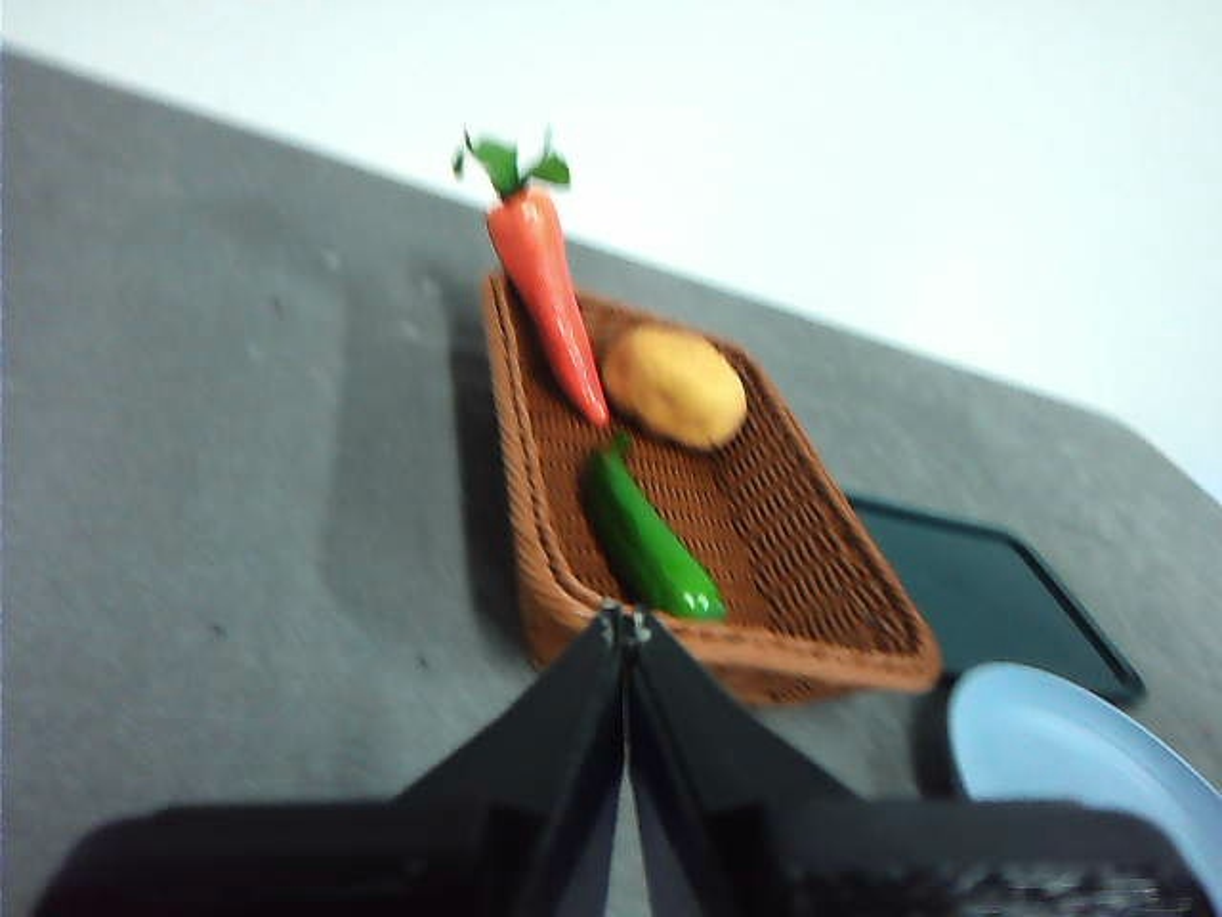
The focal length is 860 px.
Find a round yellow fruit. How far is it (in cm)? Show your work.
Position in the image: (673, 383)
Opposite edges: (612, 336), (737, 430)
Apparent size = √((737 − 612)² + (430 − 336)²) = 156 px
Actual size ≈ 9.5 cm
Distance = focal length × actual size / apparent size = 860 × 9.5 / 156 = 52.4 cm
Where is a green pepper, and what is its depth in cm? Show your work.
Position in the image: (646, 541)
Opposite edges: (609, 563), (670, 526)
Apparent size = √((670 − 609)² + (563 − 526)²) = 71 px
Actual size ≈ 3.5 cm
Distance = focal length × actual size / apparent size = 860 × 3.5 / 71 = 42.4 cm
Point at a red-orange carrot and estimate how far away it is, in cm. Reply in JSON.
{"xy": [543, 297], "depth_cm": 49.1}
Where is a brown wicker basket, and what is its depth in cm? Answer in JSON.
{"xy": [839, 616], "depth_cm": 41.5}
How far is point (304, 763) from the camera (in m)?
0.282
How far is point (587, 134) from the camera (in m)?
0.754
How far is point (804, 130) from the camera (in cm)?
79.8
